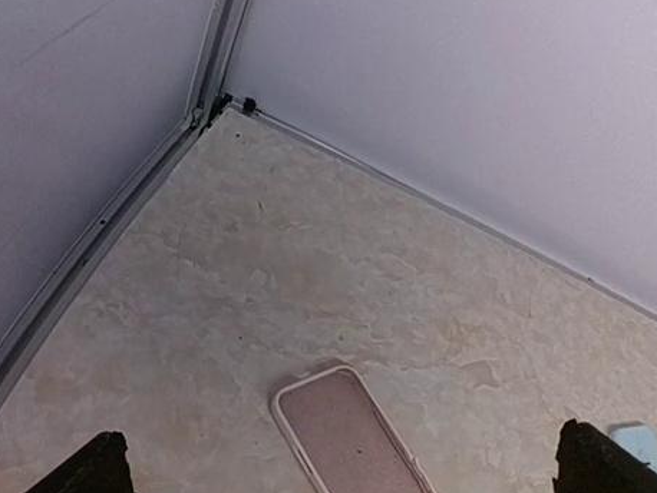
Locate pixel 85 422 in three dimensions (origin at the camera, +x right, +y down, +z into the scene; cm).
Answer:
(-15.8, 11.6, 29.2)

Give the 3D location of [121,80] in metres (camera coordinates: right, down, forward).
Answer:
(-0.157, -0.122, 0.345)

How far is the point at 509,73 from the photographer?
46.0cm

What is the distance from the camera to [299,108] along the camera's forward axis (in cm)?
55.1

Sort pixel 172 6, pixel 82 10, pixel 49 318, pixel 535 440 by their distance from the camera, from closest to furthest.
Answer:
pixel 82 10 → pixel 49 318 → pixel 172 6 → pixel 535 440

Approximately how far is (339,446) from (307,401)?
0.040m

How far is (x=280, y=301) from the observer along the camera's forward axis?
1.339 feet

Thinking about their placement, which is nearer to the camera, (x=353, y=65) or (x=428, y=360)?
(x=428, y=360)

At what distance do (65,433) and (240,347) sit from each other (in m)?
0.143

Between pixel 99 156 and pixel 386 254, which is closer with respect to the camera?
pixel 99 156

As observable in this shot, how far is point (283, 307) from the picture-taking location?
16.00 inches

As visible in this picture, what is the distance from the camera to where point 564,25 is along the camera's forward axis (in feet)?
1.346

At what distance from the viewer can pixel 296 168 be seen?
51.3 cm

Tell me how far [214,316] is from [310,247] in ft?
0.384

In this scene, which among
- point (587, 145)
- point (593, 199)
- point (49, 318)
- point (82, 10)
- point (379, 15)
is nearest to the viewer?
point (82, 10)

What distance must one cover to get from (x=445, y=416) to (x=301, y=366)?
0.413ft

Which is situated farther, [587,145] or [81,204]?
[587,145]

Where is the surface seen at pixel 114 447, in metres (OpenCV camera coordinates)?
(-0.043, 0.041, 0.091)

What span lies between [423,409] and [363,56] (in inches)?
13.44

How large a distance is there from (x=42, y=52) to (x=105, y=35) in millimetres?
65

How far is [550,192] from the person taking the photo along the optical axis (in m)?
0.540

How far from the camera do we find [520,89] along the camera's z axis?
1.535ft

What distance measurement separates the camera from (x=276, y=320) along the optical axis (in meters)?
0.396
